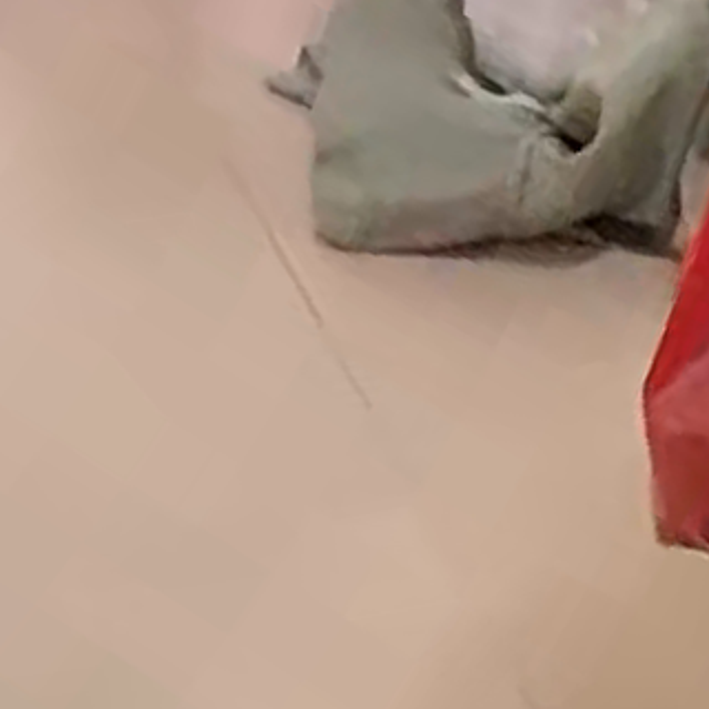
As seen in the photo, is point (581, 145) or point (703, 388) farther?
point (581, 145)

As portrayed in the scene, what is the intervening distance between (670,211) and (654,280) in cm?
5.5

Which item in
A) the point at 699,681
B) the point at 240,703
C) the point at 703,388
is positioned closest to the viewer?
the point at 703,388

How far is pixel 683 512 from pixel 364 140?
0.59 metres

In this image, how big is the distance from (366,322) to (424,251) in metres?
0.07

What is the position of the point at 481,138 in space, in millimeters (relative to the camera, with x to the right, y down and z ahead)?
(102, -174, 1222)

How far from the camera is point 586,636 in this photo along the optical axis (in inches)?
44.42

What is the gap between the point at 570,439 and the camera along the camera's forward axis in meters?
1.12

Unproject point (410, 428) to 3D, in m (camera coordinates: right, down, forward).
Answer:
(0.041, 0.053, 1.088)

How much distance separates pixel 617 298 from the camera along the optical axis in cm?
112.4

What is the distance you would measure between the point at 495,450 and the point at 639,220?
0.20 meters

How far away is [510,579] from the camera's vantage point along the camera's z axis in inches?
43.74

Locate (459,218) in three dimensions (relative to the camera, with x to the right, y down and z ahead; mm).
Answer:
(77, -99, 1107)

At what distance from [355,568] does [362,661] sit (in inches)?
2.66

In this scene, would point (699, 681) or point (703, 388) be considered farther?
point (699, 681)

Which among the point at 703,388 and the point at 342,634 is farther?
the point at 342,634

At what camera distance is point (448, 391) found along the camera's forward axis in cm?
109.2

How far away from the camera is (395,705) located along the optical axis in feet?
3.64

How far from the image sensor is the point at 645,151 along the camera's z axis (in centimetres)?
109.5

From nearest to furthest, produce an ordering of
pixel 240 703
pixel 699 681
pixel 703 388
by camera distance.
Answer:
pixel 703 388 → pixel 240 703 → pixel 699 681

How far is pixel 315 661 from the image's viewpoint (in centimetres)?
106.9

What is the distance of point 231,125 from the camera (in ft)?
6.80

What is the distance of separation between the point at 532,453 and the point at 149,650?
304mm
